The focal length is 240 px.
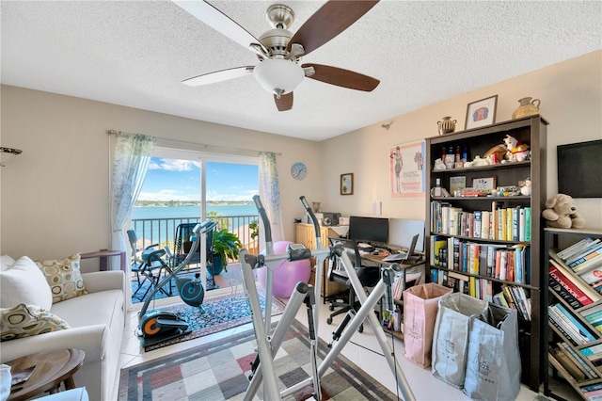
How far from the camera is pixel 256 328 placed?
41.9 inches

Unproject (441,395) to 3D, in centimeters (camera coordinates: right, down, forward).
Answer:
(97, 135, 164)

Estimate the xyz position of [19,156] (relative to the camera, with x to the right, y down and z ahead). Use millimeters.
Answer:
(-2719, -422, 2301)

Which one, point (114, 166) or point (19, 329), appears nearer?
point (19, 329)

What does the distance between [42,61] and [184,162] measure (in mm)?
1574

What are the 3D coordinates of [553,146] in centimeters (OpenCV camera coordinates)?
(195, -42, 184)

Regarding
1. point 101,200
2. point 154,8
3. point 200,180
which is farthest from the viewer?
point 200,180

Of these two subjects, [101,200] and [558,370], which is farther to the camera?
[101,200]

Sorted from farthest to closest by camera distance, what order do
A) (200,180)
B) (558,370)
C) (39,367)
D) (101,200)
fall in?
(200,180), (101,200), (558,370), (39,367)

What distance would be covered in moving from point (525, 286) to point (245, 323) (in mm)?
2510

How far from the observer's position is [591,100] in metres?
1.69

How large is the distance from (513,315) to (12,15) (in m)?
3.63

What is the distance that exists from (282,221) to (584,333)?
3.18 metres

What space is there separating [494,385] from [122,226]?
358 centimetres

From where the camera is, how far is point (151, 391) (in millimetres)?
1683

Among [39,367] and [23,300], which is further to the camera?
[23,300]

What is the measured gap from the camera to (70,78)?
84.0 inches

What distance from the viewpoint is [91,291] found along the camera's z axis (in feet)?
7.42

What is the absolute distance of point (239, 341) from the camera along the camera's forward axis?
228 centimetres

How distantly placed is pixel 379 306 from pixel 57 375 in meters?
2.36

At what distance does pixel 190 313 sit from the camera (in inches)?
111

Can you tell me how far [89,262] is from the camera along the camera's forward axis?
2.59 meters

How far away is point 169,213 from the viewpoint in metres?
3.79
